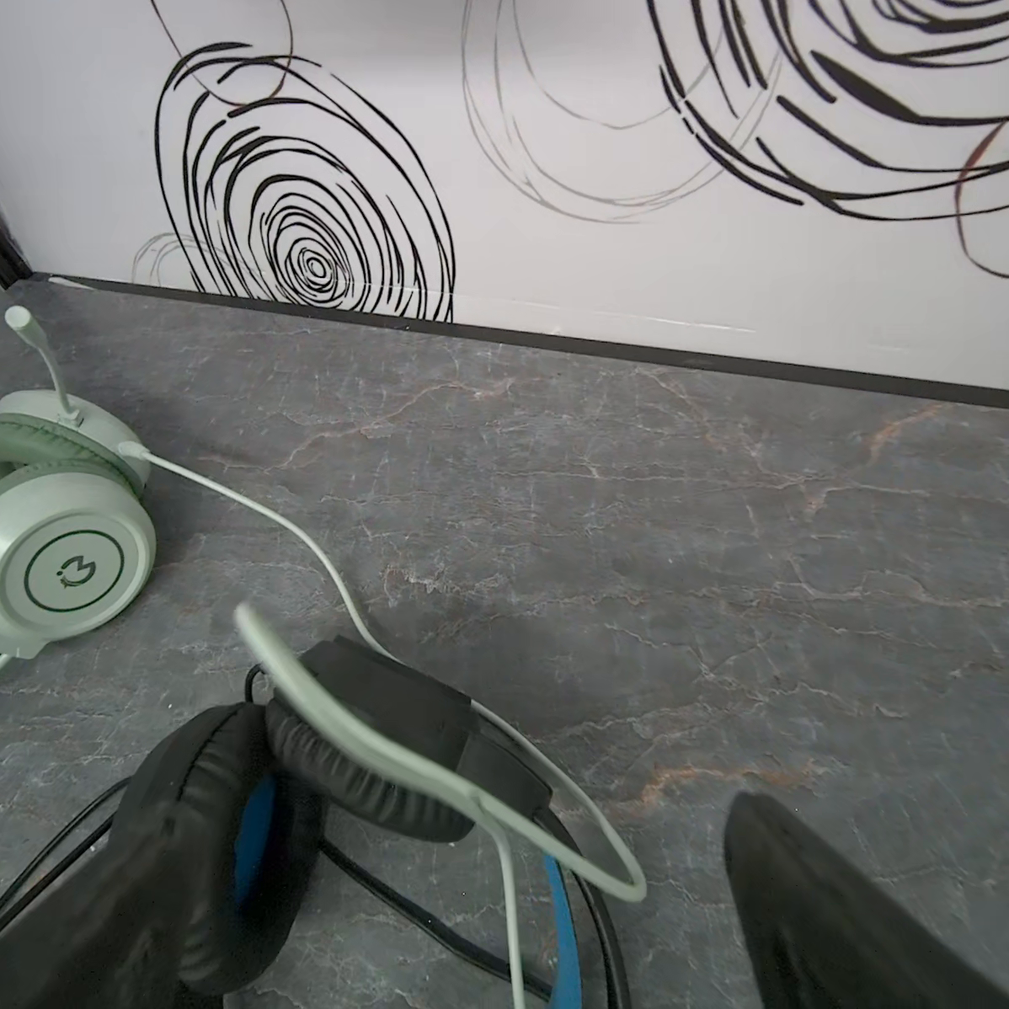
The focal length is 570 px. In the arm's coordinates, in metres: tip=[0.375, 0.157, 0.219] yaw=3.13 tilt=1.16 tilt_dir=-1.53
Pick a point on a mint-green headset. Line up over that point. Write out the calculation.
Mint-green headset: at (26, 510)
Going straight down, the gripper lands at: (510, 936)
Offset right in the image ~ -0.250 m
Offset up in the image ~ 0.176 m
Image right, in the arm's axes = (cos(yaw), sin(yaw)) = (cos(3.13), sin(3.13)) = (-1.000, 0.012)
Image up, in the arm's axes = (-sin(yaw), cos(yaw)) = (-0.012, -1.000)
Move = offset right * image right + offset up * image up = -0.250 * (-1.000, 0.012) + 0.176 * (-0.012, -1.000) = (0.248, -0.179) m
Target = tip + move = (0.375, 0.157) + (0.248, -0.179) = (0.623, -0.022) m
Distance to move = sqrt(0.248**2 + (-0.179)**2) = 0.306 m
Already lined up (within 0.02 m)? 0.306 >= 0.02, so no
